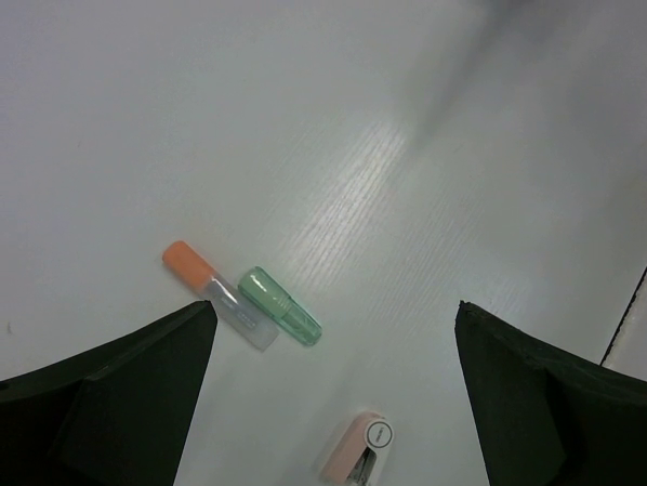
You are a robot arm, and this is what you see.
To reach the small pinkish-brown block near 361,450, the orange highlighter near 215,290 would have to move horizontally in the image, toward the right.
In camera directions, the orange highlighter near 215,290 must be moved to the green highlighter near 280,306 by 6 cm to the right, 1 cm down and 0 cm forward.
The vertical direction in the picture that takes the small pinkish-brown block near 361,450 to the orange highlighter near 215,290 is up.
